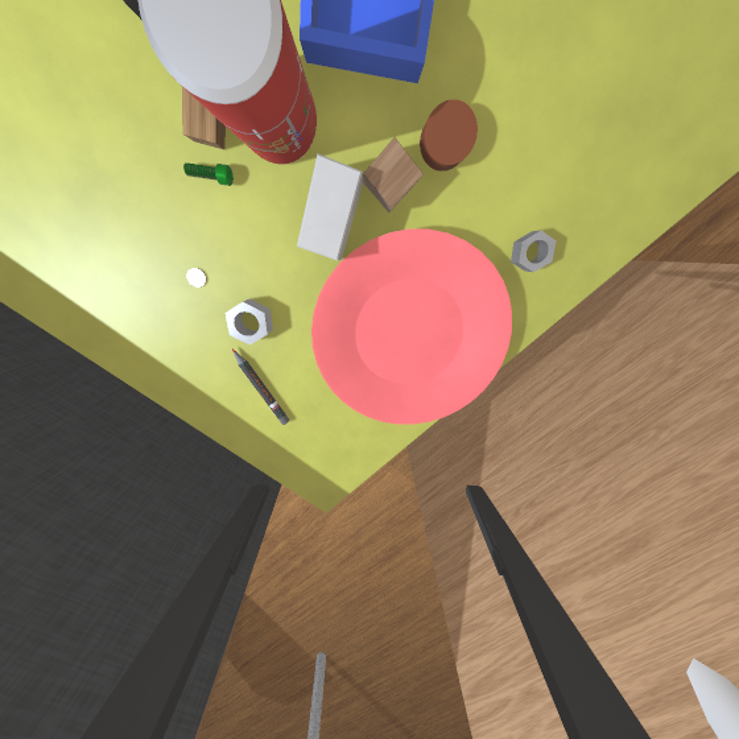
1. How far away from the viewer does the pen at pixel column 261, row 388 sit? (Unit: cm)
33
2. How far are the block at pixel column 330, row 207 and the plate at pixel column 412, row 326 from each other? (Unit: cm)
14
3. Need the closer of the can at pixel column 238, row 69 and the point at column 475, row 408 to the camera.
can at pixel column 238, row 69
